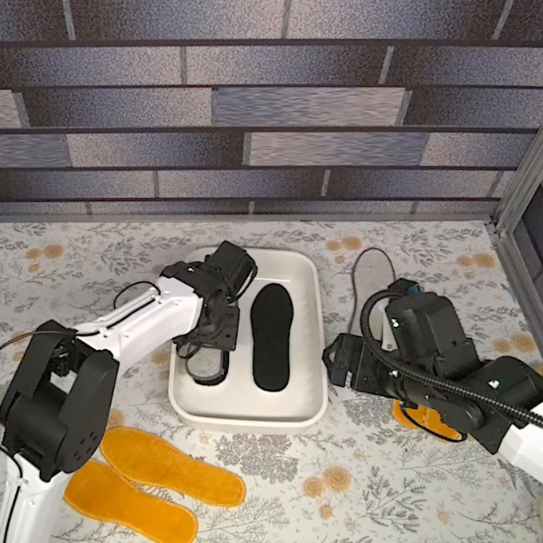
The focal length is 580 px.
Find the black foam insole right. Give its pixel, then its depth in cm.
(273, 307), 108.0 cm
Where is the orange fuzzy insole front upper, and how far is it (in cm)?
(138, 457), 89.9 cm
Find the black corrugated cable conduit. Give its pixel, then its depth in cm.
(438, 394), 57.8 cm
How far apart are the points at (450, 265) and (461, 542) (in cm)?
53.4
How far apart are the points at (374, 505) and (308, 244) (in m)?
0.528
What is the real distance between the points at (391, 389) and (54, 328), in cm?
39.2
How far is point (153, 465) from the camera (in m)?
0.893
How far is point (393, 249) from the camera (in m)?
1.189
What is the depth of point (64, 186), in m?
1.215
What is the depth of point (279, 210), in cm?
127.4
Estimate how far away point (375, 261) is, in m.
1.160
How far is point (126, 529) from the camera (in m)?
0.837
